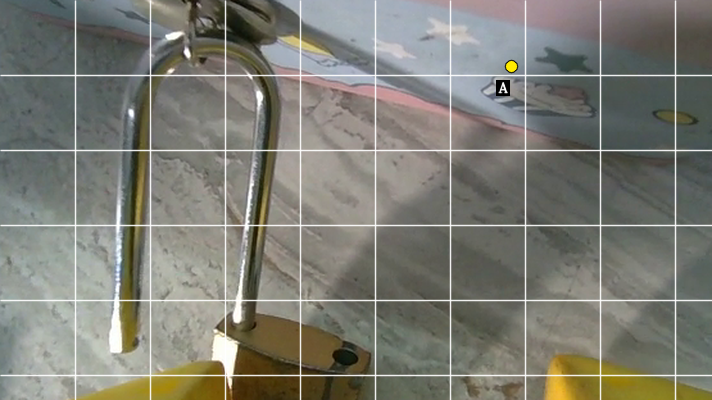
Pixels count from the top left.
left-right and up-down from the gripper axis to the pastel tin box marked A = Right 0.016 m, up 0.059 m
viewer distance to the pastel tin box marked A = 0.065 m
